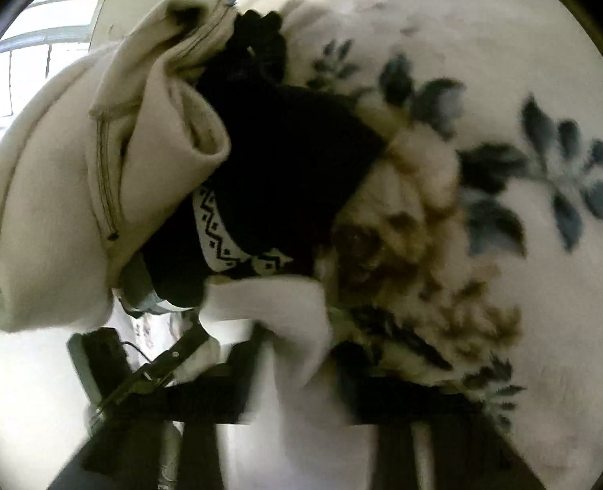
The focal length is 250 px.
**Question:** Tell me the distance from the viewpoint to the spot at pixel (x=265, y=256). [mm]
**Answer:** Around 146 mm.

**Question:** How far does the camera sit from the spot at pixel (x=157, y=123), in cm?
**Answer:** Around 9.8 cm.

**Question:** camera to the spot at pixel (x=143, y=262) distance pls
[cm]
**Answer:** Around 17.4 cm.

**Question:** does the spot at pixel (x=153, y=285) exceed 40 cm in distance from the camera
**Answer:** Nope.

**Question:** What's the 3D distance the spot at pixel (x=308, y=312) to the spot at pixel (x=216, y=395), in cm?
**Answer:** Around 5.2 cm.

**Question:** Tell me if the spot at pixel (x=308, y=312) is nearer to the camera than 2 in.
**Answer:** Nope.

